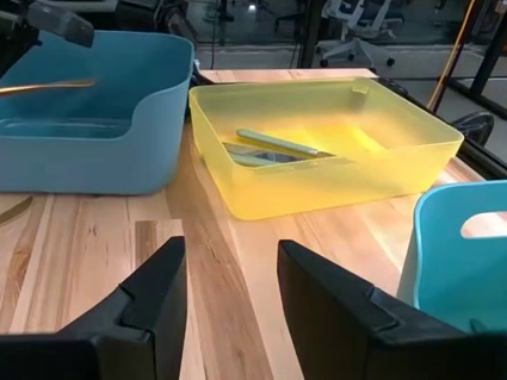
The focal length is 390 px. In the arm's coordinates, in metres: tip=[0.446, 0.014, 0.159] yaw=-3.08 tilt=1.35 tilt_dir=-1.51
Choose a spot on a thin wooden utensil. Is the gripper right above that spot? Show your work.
Thin wooden utensil: at (13, 212)
Going straight down, the gripper lands: below the image
Offset right in the image ≈ -0.192 m
Offset up in the image ≈ 0.215 m
Image right, in the arm's axes = (cos(yaw), sin(yaw)) = (cos(-3.08), sin(-3.08)) = (-0.998, -0.062)
Image up, in the arm's axes = (-sin(yaw), cos(yaw)) = (0.062, -0.998)
Move = offset right × image right + offset up × image up = -0.192 × (-0.998, -0.062) + 0.215 × (0.062, -0.998) = (0.205, -0.203) m
Goal = tip + move = (0.446, 0.014) + (0.205, -0.203) = (0.651, -0.189) m
Distance to move = √(0.205² + (-0.203)²) = 0.289 m
Lined up (within 0.02 m)? 0.289 ≥ 0.02, so no
